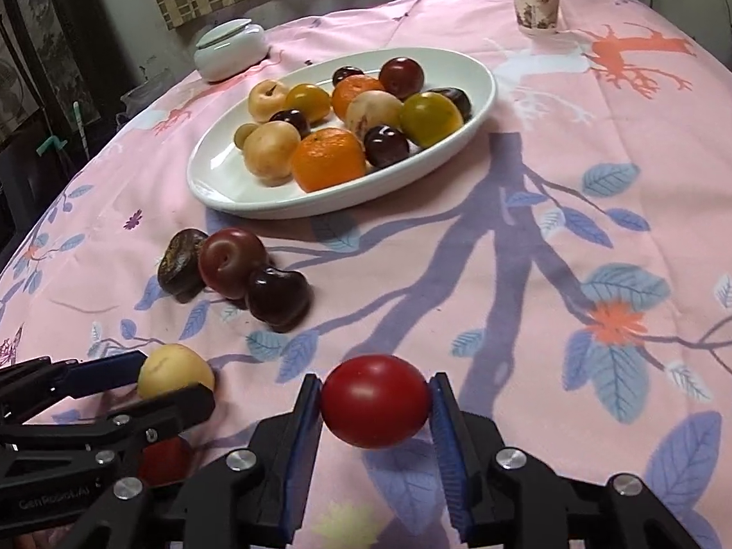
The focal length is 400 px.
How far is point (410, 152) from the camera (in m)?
0.249
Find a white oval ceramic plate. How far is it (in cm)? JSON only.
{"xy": [221, 180], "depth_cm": 29.8}
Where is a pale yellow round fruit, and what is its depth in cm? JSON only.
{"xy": [170, 369], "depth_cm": 15.6}
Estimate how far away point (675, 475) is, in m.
0.099
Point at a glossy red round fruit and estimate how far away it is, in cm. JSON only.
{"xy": [374, 400], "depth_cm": 10.7}
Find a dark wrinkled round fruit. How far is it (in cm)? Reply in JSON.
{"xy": [178, 267], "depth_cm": 21.4}
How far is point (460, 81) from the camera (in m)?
0.297
